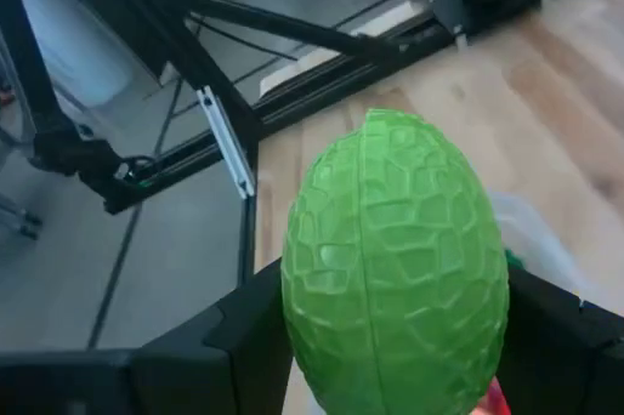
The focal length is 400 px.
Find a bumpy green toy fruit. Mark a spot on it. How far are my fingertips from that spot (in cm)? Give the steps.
Where the fingertips would meet: pixel (385, 266), depth ≈ 10.9 cm
Bumpy green toy fruit: pixel (396, 269), depth ≈ 6.9 cm
Forward = object depth − fingertip depth = 6.9 − 10.9 = -4.0 cm
Right of the fingertips ≈ -0.2 cm
Down from the fingertips ≈ -0.6 cm
Straight-line distance = √(forward² + right² + down²) = √((-4.0)² + (-0.2)² + (-0.6)²) = 4.0 cm
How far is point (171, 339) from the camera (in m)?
0.062
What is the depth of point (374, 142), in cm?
7.8
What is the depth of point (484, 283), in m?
0.073
